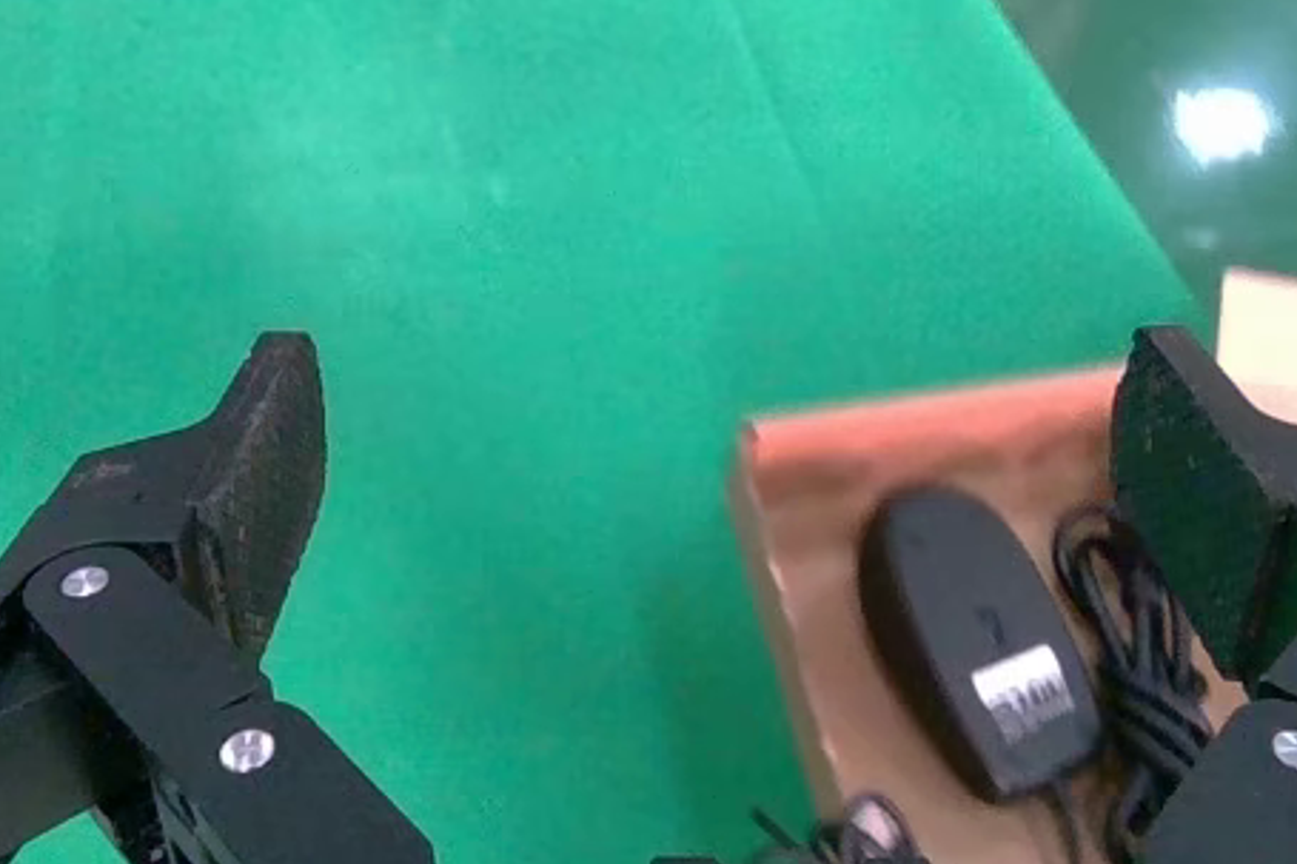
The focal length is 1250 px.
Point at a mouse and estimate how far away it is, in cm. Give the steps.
Position in the image: (967, 640)
Edge pixels: (890, 494), (1058, 789)
Size in pixels = sqrt((1058 - 890)^2 + (789 - 494)^2) = 339 px
Real size: about 10.3 cm
Distance from the camera = focal length * real size / size in pixels = 1250 * 10.3 / 339 = 38.0 cm
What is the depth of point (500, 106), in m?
0.617
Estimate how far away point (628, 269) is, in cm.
55.3
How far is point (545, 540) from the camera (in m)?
0.460
